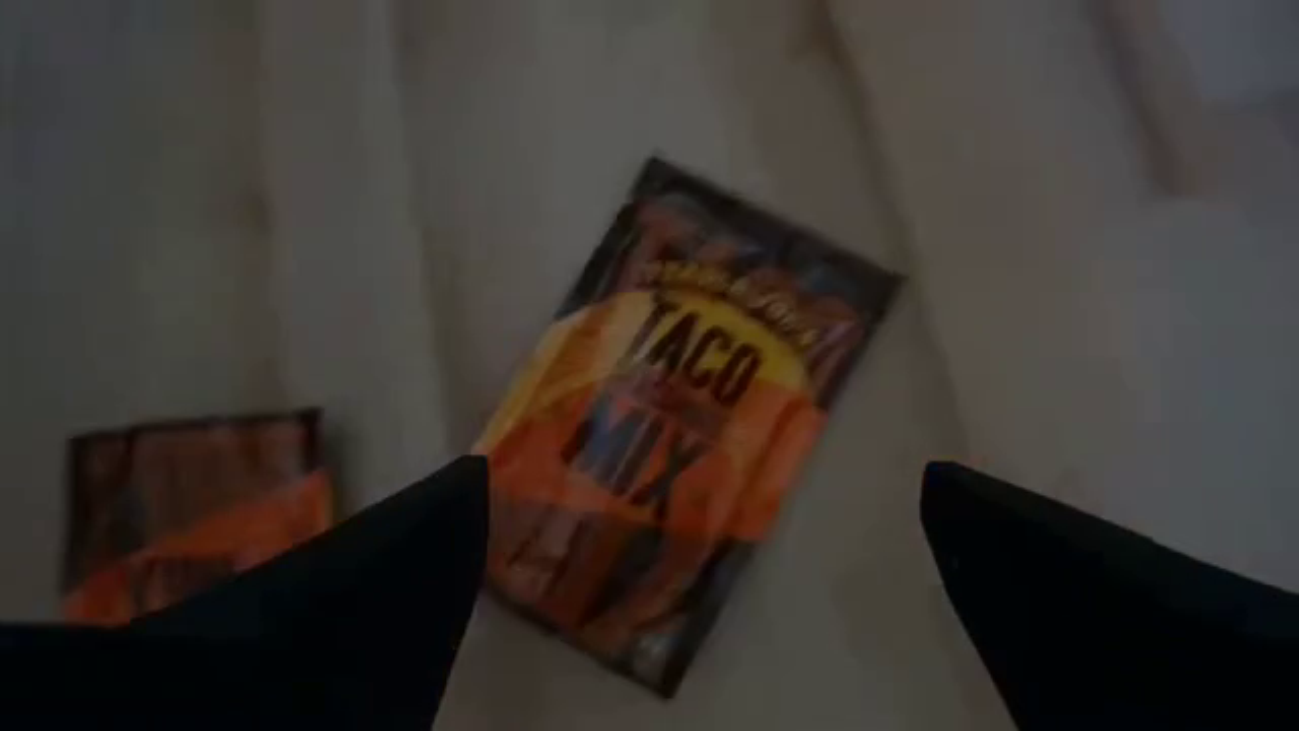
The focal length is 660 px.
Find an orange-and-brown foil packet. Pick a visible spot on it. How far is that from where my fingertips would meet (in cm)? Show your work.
Where the fingertips would meet: at (716, 480), depth ≈ 10.9 cm
Orange-and-brown foil packet: at (646, 439), depth ≈ 16.8 cm
Forward = object depth − fingertip depth = 16.8 − 10.9 = 5.9 cm
Right of the fingertips ≈ -1.2 cm
Down from the fingertips ≈ 0.0 cm
Distance = √(forward² + right² + down²) = √(5.9² + (-1.2)² + 0.0²) = 6.0 cm
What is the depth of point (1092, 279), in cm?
18.2
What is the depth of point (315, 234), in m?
0.201
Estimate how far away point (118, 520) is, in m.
0.171
